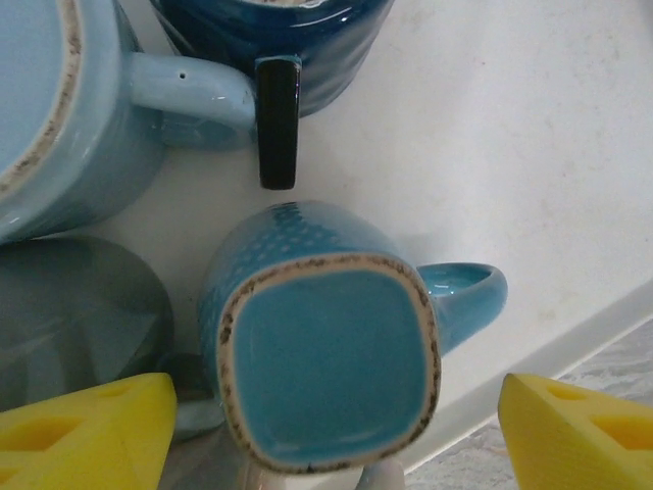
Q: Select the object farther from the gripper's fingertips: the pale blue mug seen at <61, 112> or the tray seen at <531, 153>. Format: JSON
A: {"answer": "tray"}
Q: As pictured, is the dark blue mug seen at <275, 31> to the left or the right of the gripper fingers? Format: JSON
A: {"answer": "left"}
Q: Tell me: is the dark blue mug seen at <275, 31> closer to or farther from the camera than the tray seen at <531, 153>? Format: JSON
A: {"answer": "closer"}
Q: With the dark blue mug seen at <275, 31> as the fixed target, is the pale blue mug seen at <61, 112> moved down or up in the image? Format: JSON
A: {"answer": "up"}
